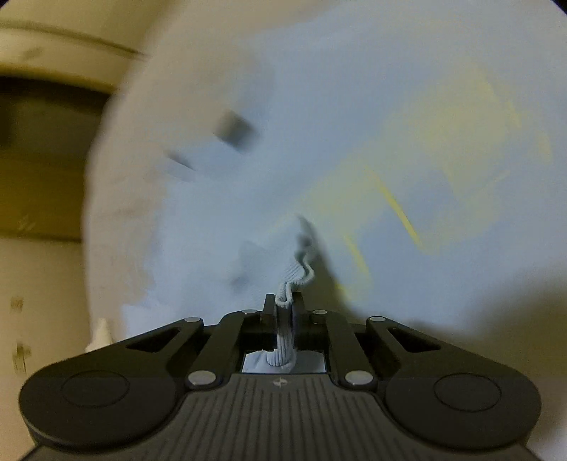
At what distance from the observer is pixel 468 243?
0.340 ft

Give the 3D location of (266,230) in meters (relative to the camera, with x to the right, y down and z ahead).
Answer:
(-0.009, -0.009, 0.191)

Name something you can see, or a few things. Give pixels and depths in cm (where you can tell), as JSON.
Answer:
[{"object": "ribbed cuff", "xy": [296, 278]}, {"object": "blurred sweatshirt", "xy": [319, 124], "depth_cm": 17.2}, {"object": "floor", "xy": [42, 283]}]

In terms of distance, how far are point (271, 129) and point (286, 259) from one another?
11.1cm

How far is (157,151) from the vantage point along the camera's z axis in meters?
0.380

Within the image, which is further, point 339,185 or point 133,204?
point 133,204

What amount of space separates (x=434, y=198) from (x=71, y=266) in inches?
75.51

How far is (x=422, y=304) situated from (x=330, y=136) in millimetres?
120

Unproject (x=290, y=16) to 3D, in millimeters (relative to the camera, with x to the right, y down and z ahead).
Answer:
(13, -243, 206)

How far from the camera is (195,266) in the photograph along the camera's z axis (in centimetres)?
26.3

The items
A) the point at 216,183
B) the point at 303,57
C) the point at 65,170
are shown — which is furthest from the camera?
the point at 65,170

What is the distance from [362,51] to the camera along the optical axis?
5.81 inches

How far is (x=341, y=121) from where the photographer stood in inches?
6.27

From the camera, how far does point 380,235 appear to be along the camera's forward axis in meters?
0.139

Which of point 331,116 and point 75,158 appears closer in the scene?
point 331,116

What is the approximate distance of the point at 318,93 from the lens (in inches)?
6.83

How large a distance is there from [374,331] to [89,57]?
1985 millimetres

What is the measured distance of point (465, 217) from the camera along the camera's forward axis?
106mm
